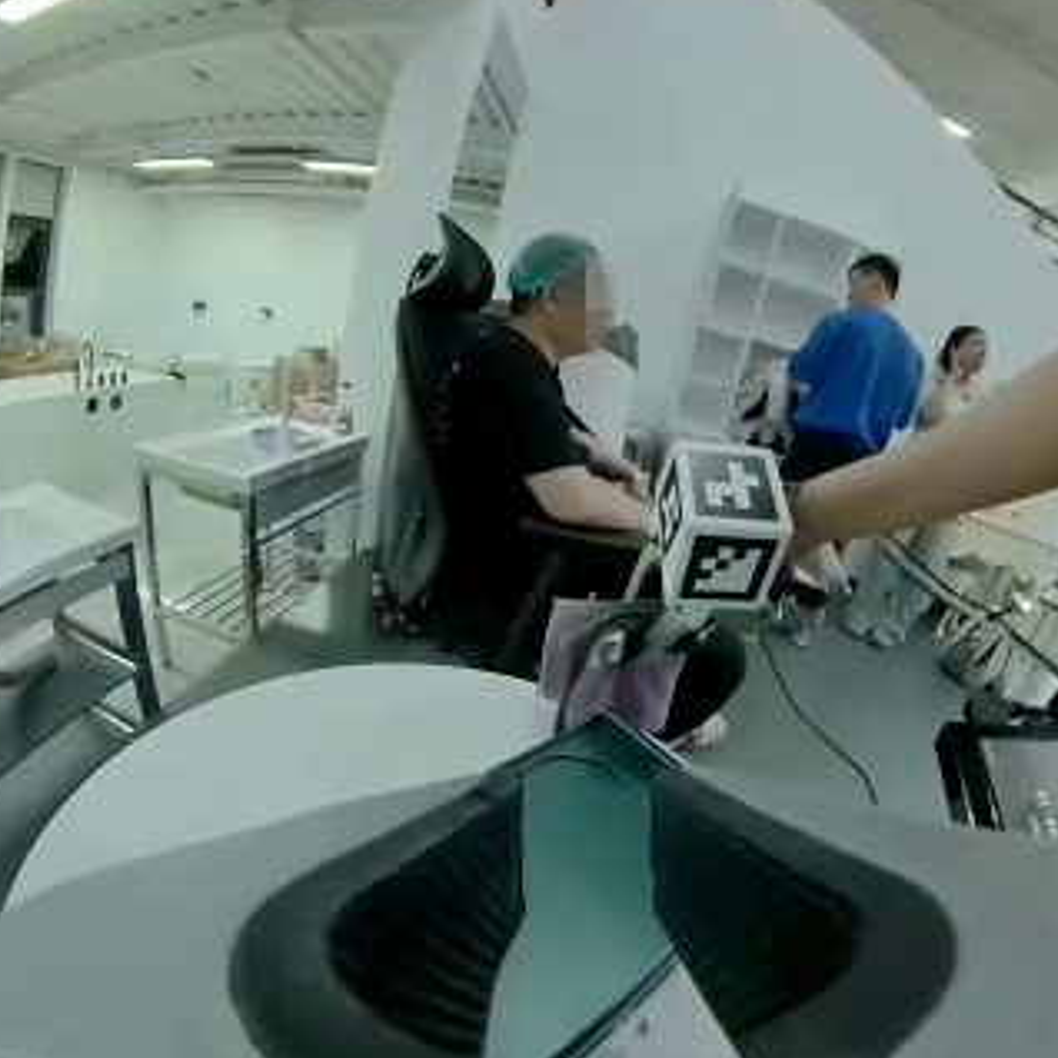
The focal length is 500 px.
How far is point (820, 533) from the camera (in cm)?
31.1
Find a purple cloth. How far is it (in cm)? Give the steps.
Location: (633, 690)
Edges: (540, 663), (680, 669)
Size in pixels = sqrt((680 - 540)**2 + (669 - 663)**2) = 140 px
Real size ~ 11.9 cm
Distance from the camera = focal length * real size / size in pixels = 500 * 11.9 / 140 = 42.5 cm
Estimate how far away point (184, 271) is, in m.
4.603
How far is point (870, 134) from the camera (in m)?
2.133
